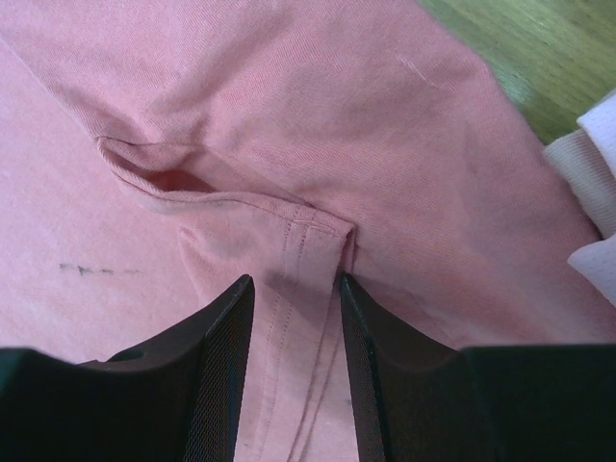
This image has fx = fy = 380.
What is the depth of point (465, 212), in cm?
12.5
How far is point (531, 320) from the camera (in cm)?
13.0
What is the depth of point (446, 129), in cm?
11.9
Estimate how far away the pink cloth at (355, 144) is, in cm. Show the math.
Physical size ≈ 13.0 cm
Endpoints: (179, 242), (488, 71)
Apparent size = √((488 − 179)² + (242 − 71)²) = 353 px
Distance = focal length × physical size ÷ apparent size = 380 × 13.0 ÷ 353 = 14.0 cm
